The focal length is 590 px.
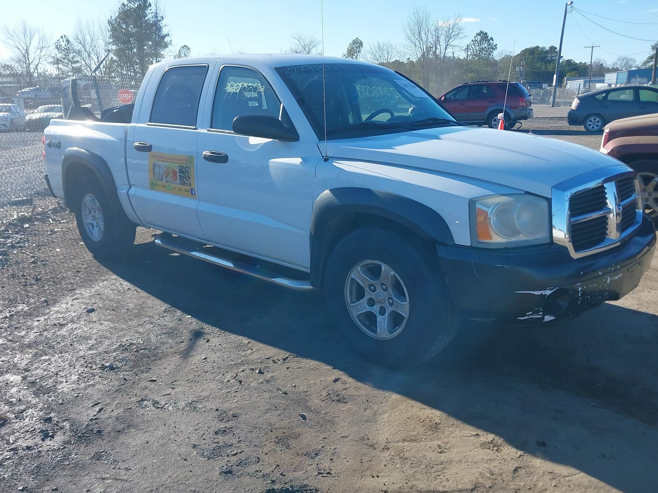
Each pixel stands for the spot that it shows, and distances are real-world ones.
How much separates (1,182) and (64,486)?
9.74 meters

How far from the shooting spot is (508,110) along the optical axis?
19.3 metres

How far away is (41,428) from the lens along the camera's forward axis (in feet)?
10.5

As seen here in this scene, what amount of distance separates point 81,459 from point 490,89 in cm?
1945

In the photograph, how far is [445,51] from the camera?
2950 cm

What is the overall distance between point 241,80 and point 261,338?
2.00 meters

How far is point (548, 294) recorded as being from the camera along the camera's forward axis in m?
3.11

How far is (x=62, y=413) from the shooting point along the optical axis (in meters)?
3.37

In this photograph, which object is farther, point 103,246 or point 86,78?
point 86,78

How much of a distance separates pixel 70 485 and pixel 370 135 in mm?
2808

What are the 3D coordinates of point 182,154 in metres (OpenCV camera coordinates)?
(-1.22, -0.77, 4.85)

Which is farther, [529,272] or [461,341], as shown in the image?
[461,341]

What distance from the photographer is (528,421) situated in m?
3.14

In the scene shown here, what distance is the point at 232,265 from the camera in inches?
183

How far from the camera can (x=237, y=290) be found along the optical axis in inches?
211

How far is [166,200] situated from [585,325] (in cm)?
353

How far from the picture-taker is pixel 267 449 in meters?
2.97

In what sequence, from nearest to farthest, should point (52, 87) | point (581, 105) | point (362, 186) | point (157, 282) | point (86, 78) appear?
1. point (362, 186)
2. point (157, 282)
3. point (86, 78)
4. point (52, 87)
5. point (581, 105)

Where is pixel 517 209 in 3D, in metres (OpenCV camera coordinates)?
(1.01, -0.20, 3.18)

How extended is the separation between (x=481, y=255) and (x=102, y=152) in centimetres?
405

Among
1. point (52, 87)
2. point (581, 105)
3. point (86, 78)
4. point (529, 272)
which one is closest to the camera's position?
point (529, 272)

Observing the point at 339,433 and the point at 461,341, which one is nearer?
the point at 339,433

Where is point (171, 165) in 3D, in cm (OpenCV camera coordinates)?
(-134, -69, 498)
